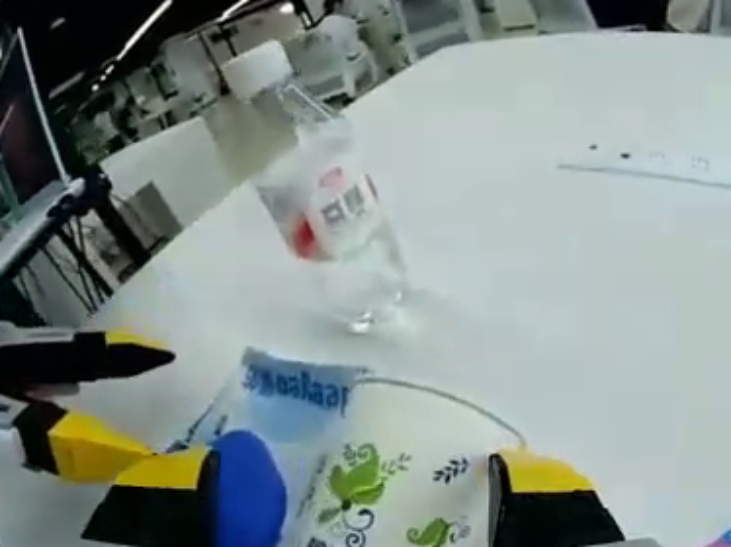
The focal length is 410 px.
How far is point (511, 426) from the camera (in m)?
0.170
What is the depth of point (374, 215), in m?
0.219
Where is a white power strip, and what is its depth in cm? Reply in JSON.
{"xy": [685, 168], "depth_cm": 24.4}
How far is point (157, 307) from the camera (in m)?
0.406
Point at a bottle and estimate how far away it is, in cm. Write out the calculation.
Location: (319, 194)
Edges: (266, 207), (363, 166)
Span in the image = √((363 − 266)² + (207 − 166)²) = 105 px
Real span ≈ 5.4 cm
Distance from the camera = focal length × real span / span in the image = 410 × 5.4 / 105 = 21.1 cm
